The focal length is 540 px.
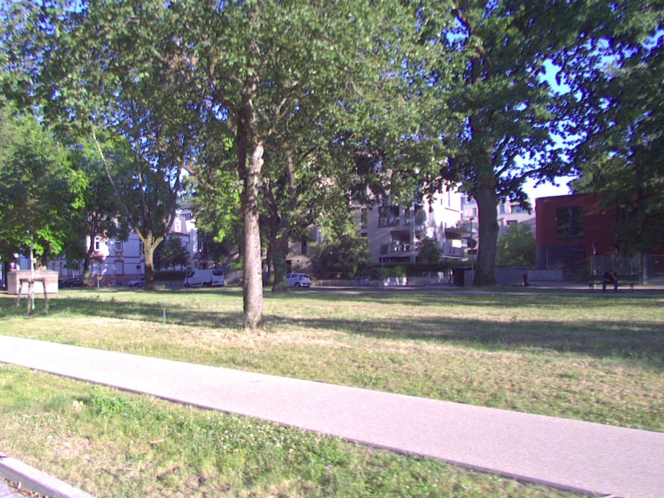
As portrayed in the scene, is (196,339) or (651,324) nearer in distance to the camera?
(196,339)

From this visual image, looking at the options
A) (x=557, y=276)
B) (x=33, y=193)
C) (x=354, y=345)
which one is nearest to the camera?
(x=354, y=345)

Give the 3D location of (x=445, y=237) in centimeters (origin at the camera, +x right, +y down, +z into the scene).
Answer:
(1398, -138, 7019)

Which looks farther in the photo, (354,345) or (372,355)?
(354,345)

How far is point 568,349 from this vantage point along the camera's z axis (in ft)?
26.4

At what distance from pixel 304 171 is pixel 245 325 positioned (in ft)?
12.0

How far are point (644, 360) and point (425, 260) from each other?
5264 cm

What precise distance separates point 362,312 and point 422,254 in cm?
4308

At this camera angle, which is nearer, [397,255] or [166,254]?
[397,255]

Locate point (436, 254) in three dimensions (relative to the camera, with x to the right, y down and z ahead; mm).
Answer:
(10553, 611, 57537)

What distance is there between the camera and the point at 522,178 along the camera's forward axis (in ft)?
101

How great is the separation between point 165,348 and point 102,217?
59394mm

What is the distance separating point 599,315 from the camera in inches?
541

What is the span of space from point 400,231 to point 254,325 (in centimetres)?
5101

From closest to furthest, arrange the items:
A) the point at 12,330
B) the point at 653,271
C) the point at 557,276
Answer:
the point at 12,330 < the point at 653,271 < the point at 557,276

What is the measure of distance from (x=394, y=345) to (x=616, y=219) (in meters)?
52.1

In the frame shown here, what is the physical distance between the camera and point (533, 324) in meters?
12.0

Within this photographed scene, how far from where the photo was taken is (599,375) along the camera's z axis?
623cm

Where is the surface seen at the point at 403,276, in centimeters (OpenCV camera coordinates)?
(729, 273, 5739)

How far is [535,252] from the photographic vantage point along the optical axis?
218 feet

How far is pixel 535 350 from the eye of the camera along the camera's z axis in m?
7.96

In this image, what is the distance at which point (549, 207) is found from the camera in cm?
5650

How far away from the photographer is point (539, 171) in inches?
1202
